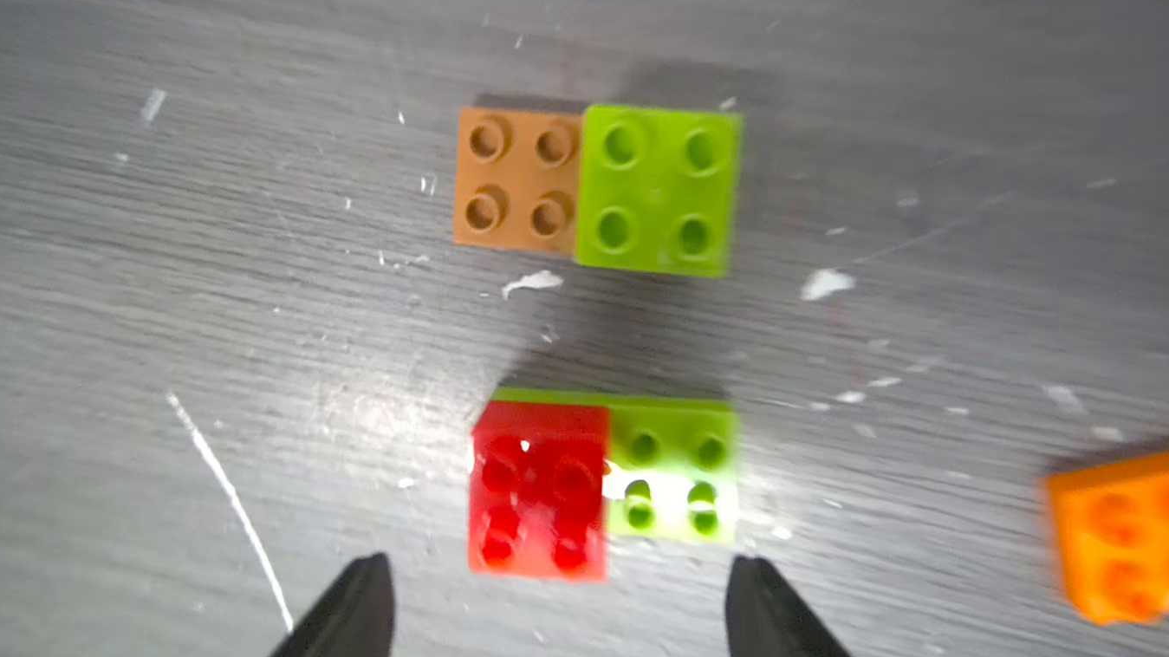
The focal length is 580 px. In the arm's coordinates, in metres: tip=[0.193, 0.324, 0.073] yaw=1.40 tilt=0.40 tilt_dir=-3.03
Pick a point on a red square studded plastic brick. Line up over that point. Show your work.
Red square studded plastic brick: pixel (539, 493)
Spot straight below the gripper: (602, 483)
Error right in the image ≈ -0.014 m
Error up in the image ≈ -0.002 m
Image right, in the arm's axes = (cos(yaw), sin(yaw)) = (cos(1.40), sin(1.40)) = (0.170, 0.985)
Image up, in the arm's axes = (-sin(yaw), cos(yaw)) = (-0.985, 0.170)
Move = error right × image right + error up × image up = -0.014 × (0.170, 0.985) + (-0.002) × (-0.985, 0.170) = (0.000, -0.014) m
Goal = tip + move = (0.193, 0.324) + (0.000, -0.014) = (0.193, 0.310) m
Distance to move = √(0.000² + (-0.014)²) = 0.014 m
Lined up before the move (within 0.02 m)? 0.014 < 0.02, so yes
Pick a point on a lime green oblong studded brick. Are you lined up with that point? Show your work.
Lime green oblong studded brick: pixel (676, 480)
Spot straight below the gripper: (602, 483)
Error right in the image ≈ 0.016 m
Error up in the image ≈ -0.004 m
Image right, in the arm's axes = (cos(yaw), sin(yaw)) = (cos(1.40), sin(1.40)) = (0.170, 0.985)
Image up, in the arm's axes = (-sin(yaw), cos(yaw)) = (-0.985, 0.170)
Move = error right × image right + error up × image up = 0.016 × (0.170, 0.985) + (-0.004) × (-0.985, 0.170) = (0.007, 0.015) m
Goal = tip + move = (0.193, 0.324) + (0.007, 0.015) = (0.200, 0.339) m
Distance to move = √(0.007² + 0.015²) = 0.017 m
Lined up (within 0.02 m)? 0.017 < 0.02, so yes
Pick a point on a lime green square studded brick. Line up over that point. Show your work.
Lime green square studded brick: pixel (660, 191)
Spot straight below the gripper: (602, 483)
Error right in the image ≈ 0.011 m
Error up in the image ≈ 0.061 m
Image right, in the arm's axes = (cos(yaw), sin(yaw)) = (cos(1.40), sin(1.40)) = (0.170, 0.985)
Image up, in the arm's axes = (-sin(yaw), cos(yaw)) = (-0.985, 0.170)
Move = error right × image right + error up × image up = 0.011 × (0.170, 0.985) + 0.061 × (-0.985, 0.170) = (-0.058, 0.021) m
Goal = tip + move = (0.193, 0.324) + (-0.058, 0.021) = (0.135, 0.345) m
Distance to move = √((-0.058)² + 0.021²) = 0.062 m
Lined up before the move (within 0.02 m)? 0.062 ≥ 0.02, so no
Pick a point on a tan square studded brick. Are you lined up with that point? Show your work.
Tan square studded brick: pixel (516, 178)
Spot straight below the gripper: (602, 483)
Error right in the image ≈ -0.023 m
Error up in the image ≈ 0.063 m
Image right, in the arm's axes = (cos(yaw), sin(yaw)) = (cos(1.40), sin(1.40)) = (0.170, 0.985)
Image up, in the arm's axes = (-sin(yaw), cos(yaw)) = (-0.985, 0.170)
Move = error right × image right + error up × image up = -0.023 × (0.170, 0.985) + 0.063 × (-0.985, 0.170) = (-0.066, -0.012) m
Goal = tip + move = (0.193, 0.324) + (-0.066, -0.012) = (0.127, 0.312) m
Distance to move = √((-0.066)² + (-0.012)²) = 0.067 m
Lined up (within 0.02 m)? 0.067 ≥ 0.02, so no
